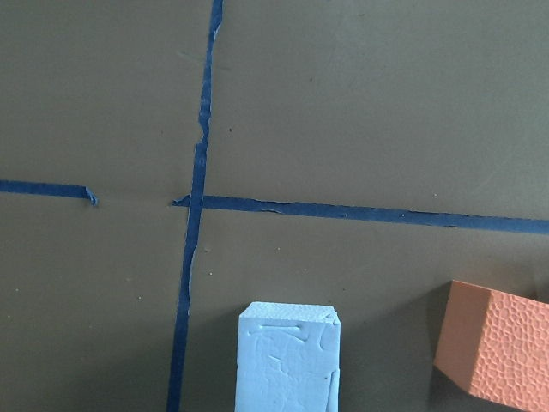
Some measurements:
[request] What's the 3D distance the point at 503,98 to the point at 153,176? Answer in a sentence.
[reply] I get 27 cm.
[request] Please report the distance between the lens and the point at 522,62. Answer in a sentence.
[reply] I'd estimate 29 cm.
[request] Please tell me the depth of the point at 166,142 as seen from the camera. Answer in a sentence.
[reply] I'd estimate 31 cm.
[request] How far is the point at 235,347 from where the picture was taken? Tell me briefly.
[reply] Around 29 cm.
[request] Distance of the point at 503,98 from the lens? Tell me briefly.
[reply] Around 29 cm.
